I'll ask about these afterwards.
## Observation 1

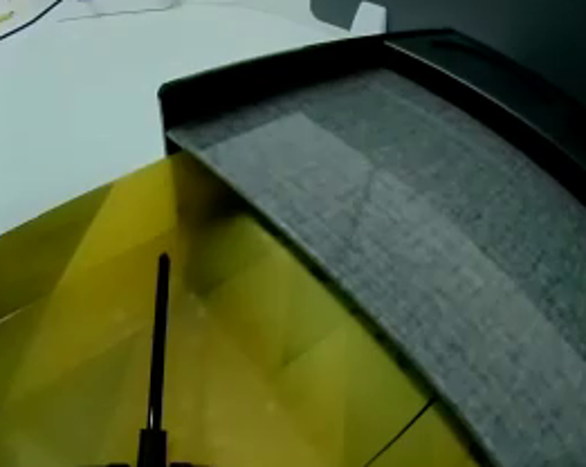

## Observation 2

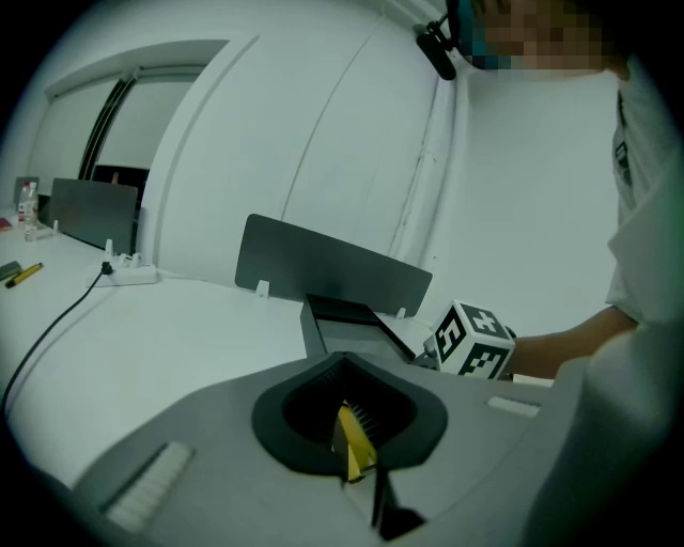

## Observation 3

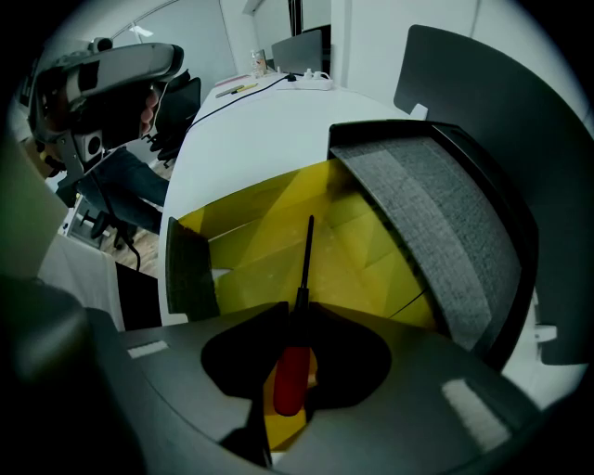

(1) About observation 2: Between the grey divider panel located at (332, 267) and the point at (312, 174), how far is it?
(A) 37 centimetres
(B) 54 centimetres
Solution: A
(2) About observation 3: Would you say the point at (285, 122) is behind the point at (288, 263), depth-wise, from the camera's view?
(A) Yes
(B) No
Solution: A
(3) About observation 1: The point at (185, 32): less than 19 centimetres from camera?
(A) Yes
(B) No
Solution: B
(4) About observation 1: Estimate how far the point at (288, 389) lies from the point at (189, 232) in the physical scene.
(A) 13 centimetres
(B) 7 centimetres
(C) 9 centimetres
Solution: C
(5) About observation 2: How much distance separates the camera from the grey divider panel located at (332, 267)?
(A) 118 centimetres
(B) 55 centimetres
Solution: B
